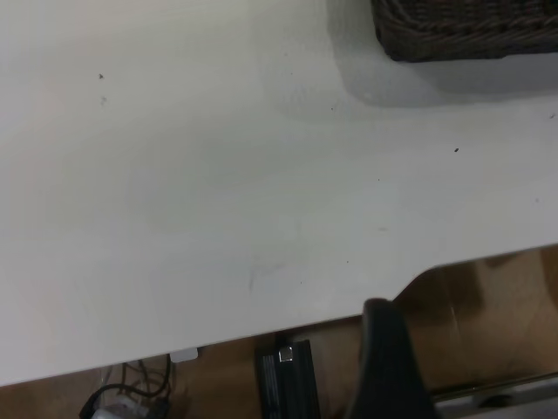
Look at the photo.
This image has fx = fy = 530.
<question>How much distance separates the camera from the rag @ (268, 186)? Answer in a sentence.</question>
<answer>I can't tell, because I don't see any rag.</answer>
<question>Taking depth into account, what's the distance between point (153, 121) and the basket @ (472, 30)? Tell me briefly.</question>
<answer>Approximately 10.2 inches.</answer>
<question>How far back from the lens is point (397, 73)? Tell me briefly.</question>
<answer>Roughly 19.0 inches from the viewpoint.</answer>
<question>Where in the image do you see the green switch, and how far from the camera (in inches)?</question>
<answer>I'd need a view that shows the green switch, and this one doesn't.</answer>
